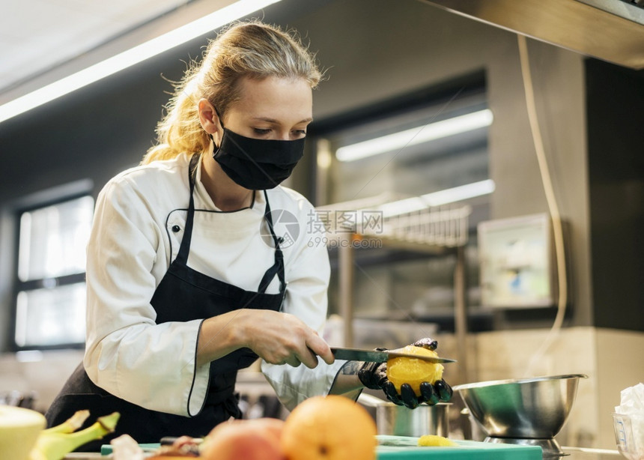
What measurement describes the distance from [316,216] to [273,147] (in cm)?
34

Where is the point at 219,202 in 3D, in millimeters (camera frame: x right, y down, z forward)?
(-206, -55, 1406)

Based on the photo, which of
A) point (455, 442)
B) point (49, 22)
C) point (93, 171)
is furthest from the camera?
point (93, 171)

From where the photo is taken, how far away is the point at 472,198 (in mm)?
3137

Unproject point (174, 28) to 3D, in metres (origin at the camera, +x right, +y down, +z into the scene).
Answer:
(-0.26, -0.36, 1.24)

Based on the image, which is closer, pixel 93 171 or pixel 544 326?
pixel 93 171

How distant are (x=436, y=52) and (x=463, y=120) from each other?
1.08 ft

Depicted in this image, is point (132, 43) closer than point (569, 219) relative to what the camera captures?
Yes

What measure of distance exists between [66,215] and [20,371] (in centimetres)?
141

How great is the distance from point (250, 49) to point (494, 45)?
1.90m

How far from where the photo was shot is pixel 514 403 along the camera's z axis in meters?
1.14

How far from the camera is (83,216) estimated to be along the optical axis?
2.23 m

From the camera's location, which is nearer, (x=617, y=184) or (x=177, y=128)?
(x=177, y=128)

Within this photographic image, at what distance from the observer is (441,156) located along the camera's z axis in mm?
3293

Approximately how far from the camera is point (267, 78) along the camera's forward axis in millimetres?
1273

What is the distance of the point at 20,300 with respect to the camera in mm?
2125

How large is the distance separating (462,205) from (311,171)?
3.06 ft

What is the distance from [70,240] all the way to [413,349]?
1914mm

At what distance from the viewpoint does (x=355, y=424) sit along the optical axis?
58cm

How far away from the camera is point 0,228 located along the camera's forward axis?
180 cm

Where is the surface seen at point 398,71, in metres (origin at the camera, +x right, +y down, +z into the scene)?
(0.36, -0.74, 3.27)

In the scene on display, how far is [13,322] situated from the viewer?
2.42 meters

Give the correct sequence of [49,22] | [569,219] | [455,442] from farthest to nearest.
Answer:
[569,219] > [49,22] > [455,442]
